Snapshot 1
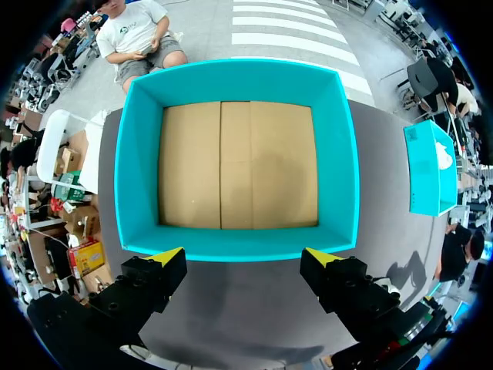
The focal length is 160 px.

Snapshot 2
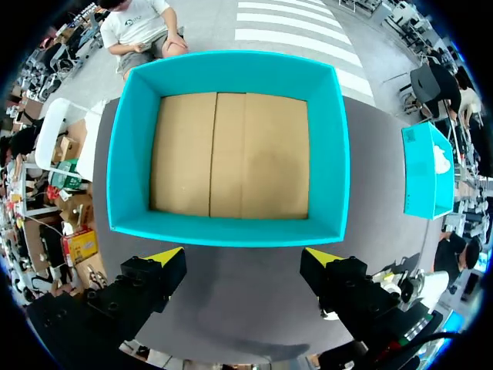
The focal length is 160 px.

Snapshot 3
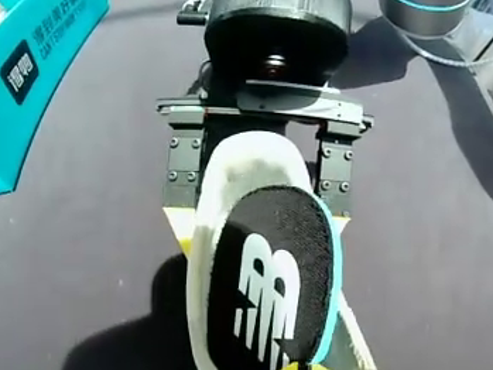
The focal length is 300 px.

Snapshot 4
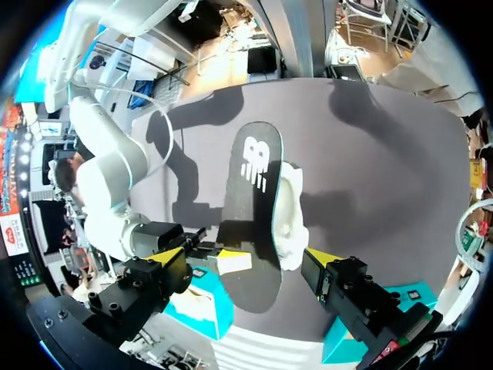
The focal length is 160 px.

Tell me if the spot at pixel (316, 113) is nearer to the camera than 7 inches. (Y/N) N
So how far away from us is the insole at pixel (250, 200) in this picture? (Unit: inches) 7.0 inches
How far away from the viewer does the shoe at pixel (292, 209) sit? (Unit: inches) 13.4 inches
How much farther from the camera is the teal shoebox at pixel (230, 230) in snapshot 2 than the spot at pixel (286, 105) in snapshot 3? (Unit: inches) 3.1 inches
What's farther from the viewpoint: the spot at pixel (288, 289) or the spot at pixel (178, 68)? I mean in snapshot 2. The spot at pixel (288, 289)
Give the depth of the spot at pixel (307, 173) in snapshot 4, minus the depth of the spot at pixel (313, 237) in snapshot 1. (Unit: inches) 6.2 inches
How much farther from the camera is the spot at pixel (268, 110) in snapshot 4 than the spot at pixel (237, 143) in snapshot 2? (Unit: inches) 4.3 inches
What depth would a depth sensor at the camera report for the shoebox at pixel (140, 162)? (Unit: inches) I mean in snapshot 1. 10.3 inches
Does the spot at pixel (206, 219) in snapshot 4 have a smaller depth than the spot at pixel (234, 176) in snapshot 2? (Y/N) N
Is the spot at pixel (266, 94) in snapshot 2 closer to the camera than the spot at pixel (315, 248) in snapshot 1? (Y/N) N
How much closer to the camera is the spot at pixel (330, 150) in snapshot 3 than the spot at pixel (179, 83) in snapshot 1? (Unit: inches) 2.4 inches
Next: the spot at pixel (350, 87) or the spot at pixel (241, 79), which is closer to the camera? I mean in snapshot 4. The spot at pixel (350, 87)
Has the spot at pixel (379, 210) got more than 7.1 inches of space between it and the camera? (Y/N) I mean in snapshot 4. Y
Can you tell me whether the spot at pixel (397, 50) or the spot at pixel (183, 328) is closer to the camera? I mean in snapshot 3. The spot at pixel (183, 328)
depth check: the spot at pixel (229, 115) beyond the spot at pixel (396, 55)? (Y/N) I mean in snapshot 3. N
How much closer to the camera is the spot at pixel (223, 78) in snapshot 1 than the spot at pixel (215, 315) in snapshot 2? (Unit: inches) 4.1 inches
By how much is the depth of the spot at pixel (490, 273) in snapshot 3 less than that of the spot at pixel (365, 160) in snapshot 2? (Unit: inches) 5.0 inches
